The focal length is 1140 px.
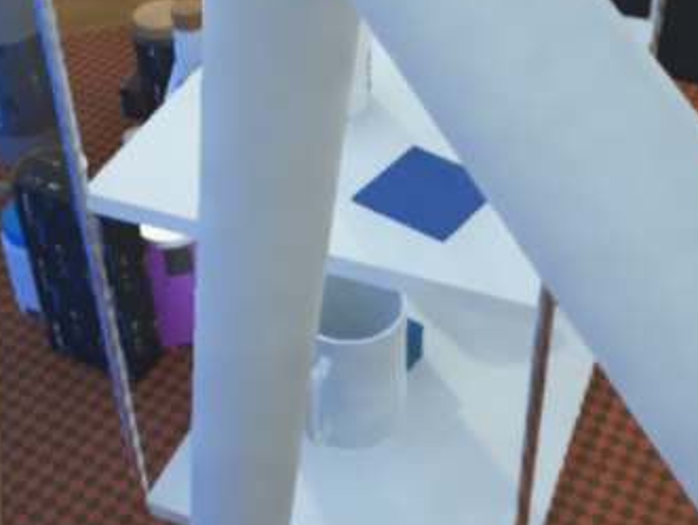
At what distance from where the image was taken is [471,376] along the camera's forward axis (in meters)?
0.94

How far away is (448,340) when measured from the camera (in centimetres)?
96.7

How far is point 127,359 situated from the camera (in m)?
0.94

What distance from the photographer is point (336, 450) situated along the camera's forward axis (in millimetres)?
883

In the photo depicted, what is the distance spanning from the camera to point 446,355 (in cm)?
95.5

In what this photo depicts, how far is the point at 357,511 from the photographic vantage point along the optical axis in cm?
84.1

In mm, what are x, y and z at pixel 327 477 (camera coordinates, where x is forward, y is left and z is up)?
(864, 16, -158)

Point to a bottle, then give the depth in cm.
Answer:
[5, 32], 107.6 cm

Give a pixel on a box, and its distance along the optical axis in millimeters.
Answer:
(72,279), 904 millimeters

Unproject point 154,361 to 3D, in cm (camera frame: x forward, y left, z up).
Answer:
(96.7, 16.3, -8.3)

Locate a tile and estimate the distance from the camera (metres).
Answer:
(422, 195), 0.647 metres

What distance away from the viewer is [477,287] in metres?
0.59

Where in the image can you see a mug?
(359, 367)

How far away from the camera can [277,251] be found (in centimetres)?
43.3
